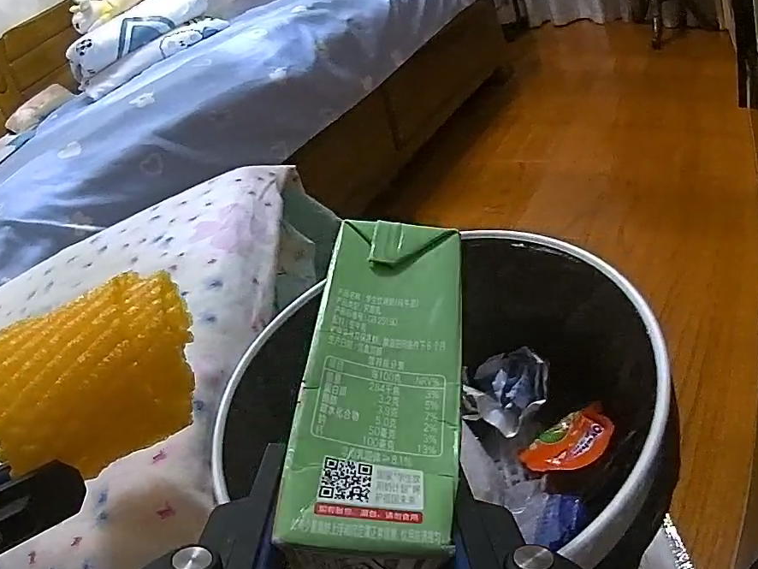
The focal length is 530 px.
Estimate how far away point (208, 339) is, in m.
0.269
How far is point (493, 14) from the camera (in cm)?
151.0
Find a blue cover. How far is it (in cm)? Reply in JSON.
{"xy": [242, 97], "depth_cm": 83.3}
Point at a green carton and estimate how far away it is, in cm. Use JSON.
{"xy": [370, 471], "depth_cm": 9.4}
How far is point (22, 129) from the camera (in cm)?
199.1
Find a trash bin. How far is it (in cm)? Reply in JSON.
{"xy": [541, 294], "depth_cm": 26.5}
